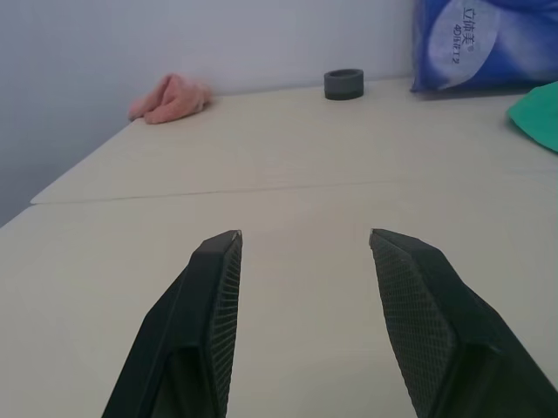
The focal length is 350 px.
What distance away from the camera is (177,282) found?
0.074 m

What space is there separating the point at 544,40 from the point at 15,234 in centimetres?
63.8

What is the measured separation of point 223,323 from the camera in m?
0.070

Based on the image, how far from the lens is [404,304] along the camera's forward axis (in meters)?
0.077

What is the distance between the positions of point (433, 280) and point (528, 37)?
0.521 m

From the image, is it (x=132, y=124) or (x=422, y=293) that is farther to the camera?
(x=132, y=124)

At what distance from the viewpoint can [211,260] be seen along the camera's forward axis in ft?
0.248

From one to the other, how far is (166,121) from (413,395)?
0.579m

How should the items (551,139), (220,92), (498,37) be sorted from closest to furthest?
(551,139) < (498,37) < (220,92)

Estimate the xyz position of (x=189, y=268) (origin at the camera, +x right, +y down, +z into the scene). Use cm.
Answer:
(-1.9, 1.3, 7.4)

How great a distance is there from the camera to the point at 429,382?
0.215ft

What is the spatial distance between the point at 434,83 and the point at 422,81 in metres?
0.017

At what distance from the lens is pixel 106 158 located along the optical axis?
47.0 centimetres

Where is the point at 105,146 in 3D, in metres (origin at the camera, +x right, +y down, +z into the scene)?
(-0.262, -0.096, 0.517)

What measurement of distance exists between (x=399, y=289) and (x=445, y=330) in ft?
0.065

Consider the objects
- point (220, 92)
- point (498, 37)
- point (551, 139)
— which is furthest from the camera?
point (220, 92)

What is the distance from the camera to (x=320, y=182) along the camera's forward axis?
0.320 metres

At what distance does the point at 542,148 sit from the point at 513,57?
0.626 feet

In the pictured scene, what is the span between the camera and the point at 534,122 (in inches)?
13.75

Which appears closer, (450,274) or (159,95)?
(450,274)

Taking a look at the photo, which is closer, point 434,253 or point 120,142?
point 434,253

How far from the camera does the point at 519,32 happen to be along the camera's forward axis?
433 mm

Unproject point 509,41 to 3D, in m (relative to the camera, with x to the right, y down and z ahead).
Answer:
(0.298, -0.218, 0.437)
